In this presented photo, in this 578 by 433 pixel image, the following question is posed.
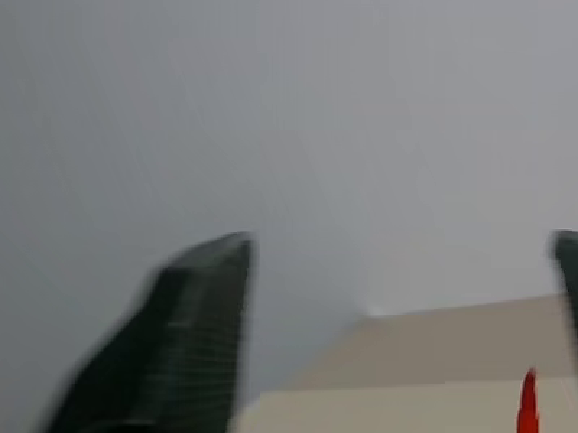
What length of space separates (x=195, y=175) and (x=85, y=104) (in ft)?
0.66

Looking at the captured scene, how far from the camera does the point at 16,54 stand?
90.1cm

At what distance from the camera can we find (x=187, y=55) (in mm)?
793

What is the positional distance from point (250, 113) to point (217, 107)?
4.9 cm

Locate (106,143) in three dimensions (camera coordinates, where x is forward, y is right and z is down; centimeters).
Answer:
(86.6, -26.5, -10.8)

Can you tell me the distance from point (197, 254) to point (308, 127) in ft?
2.23

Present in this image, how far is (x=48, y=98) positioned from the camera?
89.3 cm

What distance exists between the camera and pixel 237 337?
9.2 centimetres

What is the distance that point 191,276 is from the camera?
78mm

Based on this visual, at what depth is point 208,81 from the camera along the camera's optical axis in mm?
788

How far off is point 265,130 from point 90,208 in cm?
31.7

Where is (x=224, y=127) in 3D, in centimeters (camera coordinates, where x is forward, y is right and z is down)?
(79.2, -8.6, -12.2)

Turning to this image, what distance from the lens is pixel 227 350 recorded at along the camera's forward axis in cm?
8.5

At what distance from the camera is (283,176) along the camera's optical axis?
77.6 cm

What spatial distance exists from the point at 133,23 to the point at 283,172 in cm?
29.8

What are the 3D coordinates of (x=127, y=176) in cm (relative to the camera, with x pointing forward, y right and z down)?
(86.3, -23.3, -5.9)

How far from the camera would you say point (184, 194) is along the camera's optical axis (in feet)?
2.73
